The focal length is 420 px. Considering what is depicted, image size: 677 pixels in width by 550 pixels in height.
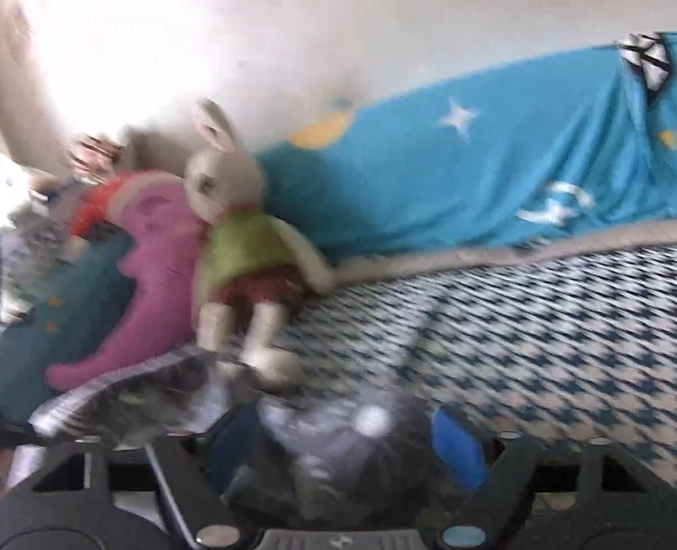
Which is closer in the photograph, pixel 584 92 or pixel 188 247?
pixel 584 92

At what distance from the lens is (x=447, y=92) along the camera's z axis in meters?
0.388

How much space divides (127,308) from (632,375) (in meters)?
0.615

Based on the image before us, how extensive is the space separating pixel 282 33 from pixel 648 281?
51.9 cm

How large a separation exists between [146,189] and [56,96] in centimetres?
61.2

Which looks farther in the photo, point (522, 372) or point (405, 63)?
point (405, 63)

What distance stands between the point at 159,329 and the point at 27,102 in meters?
1.025

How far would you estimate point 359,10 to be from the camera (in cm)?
44.1

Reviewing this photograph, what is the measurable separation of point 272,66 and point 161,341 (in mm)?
406

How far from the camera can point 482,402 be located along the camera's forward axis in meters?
0.241

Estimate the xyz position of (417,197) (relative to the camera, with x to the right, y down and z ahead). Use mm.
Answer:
(82, -81, 427)

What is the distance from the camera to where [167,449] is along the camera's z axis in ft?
0.261

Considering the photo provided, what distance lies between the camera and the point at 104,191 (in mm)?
602

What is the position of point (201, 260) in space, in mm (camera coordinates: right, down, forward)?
(-169, -19, 500)

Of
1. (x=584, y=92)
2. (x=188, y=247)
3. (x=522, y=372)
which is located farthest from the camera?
(x=188, y=247)

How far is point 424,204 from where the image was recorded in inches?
16.72

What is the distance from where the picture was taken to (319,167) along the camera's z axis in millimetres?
488

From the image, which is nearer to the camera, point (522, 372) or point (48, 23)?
point (522, 372)

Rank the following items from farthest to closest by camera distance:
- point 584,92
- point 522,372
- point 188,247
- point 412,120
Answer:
point 188,247
point 412,120
point 584,92
point 522,372

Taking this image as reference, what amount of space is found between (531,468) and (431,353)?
0.236 metres

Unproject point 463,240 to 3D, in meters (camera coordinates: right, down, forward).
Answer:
(0.124, -0.036, 0.406)

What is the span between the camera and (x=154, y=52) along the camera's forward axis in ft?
2.047

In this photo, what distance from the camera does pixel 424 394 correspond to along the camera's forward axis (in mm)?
271
